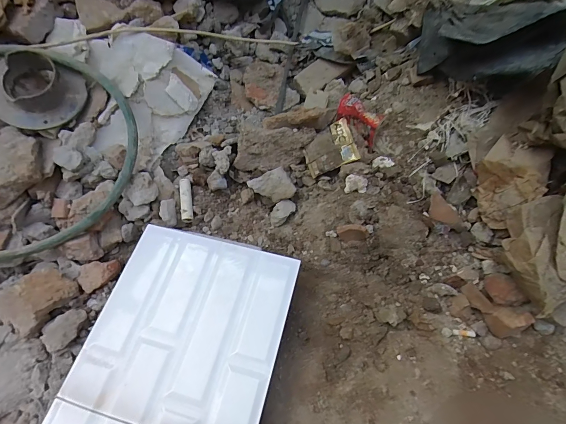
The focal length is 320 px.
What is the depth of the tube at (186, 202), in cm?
65.7
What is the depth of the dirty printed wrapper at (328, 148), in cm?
64.5
